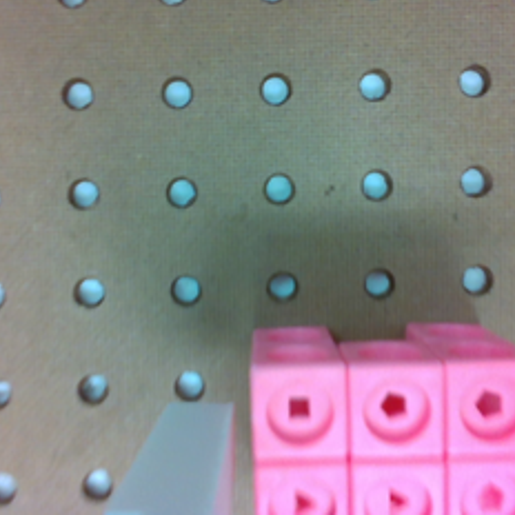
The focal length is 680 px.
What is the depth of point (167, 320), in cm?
17.8
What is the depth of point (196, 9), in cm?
17.4
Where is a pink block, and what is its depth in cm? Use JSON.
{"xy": [396, 420], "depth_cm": 14.0}
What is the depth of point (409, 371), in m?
0.138
